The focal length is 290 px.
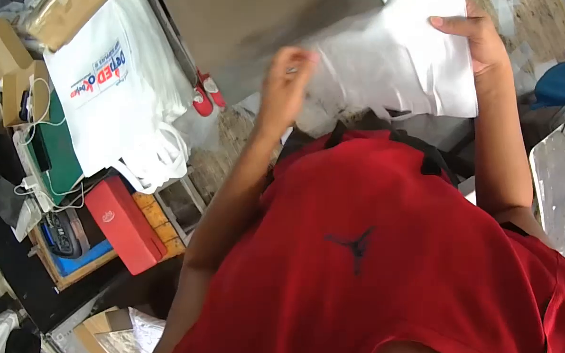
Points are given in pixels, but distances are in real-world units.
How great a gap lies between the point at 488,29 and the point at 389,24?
124 mm

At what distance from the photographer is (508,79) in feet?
0.926

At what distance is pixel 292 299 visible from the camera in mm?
210

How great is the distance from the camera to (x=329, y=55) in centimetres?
40.5

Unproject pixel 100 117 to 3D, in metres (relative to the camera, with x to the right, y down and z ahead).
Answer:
(-0.448, -0.130, 0.608)

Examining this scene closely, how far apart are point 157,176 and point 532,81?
1846mm

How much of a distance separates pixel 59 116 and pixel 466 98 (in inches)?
42.49

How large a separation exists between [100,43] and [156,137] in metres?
0.324

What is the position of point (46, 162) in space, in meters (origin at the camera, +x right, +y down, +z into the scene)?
(-0.847, -0.017, 0.796)

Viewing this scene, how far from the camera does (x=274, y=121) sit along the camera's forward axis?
387 mm

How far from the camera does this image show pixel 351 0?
453 mm

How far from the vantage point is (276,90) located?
379mm

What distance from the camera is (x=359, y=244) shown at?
0.821 ft

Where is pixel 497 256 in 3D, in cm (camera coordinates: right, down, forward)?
(16.5, 7.0, 17.8)

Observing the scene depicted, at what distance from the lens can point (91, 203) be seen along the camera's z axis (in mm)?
1047

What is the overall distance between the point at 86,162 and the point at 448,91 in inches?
30.83

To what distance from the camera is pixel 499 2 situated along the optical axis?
106.3cm
